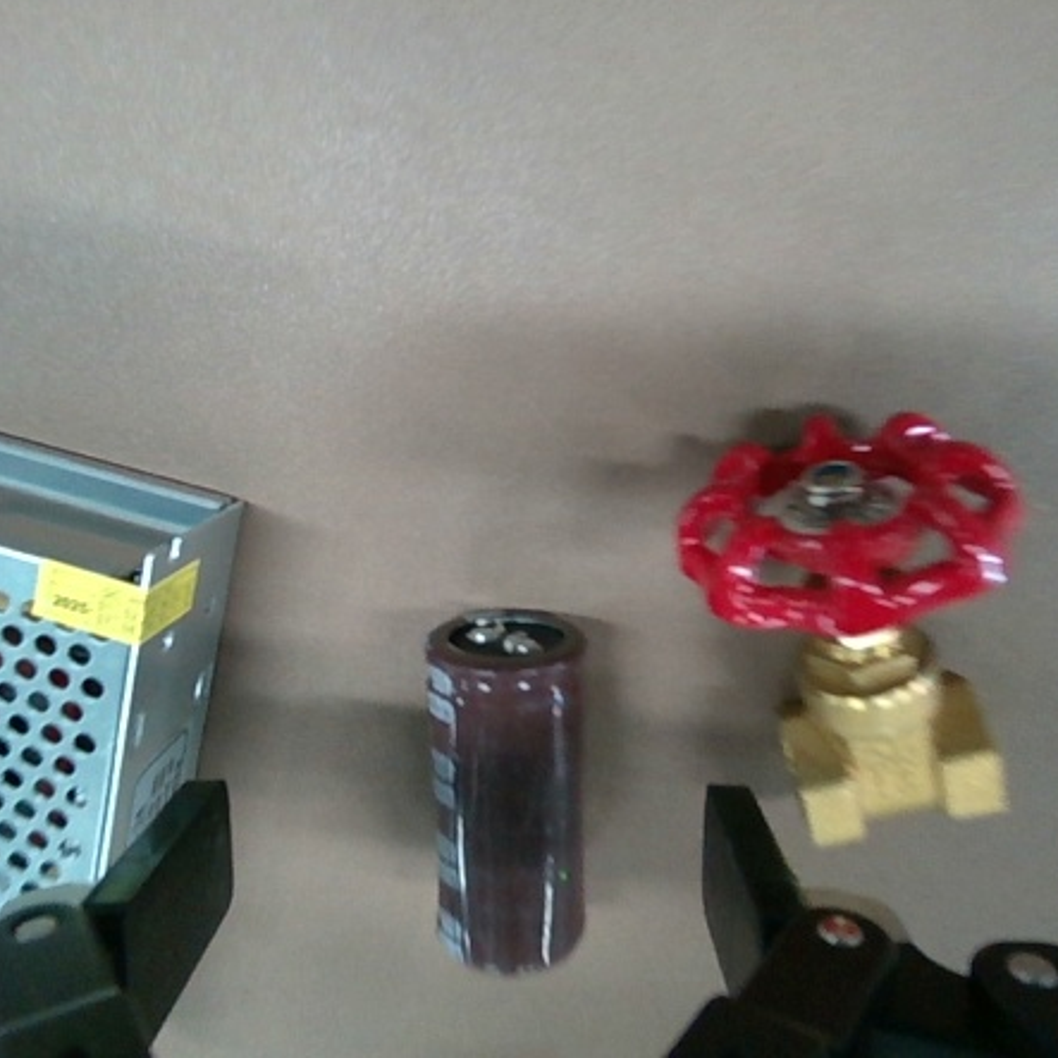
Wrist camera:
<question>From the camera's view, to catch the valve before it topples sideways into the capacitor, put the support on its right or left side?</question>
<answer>left</answer>
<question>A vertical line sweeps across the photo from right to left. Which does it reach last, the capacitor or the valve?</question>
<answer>the capacitor</answer>
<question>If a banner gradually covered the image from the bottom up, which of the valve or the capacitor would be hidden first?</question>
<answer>the capacitor</answer>
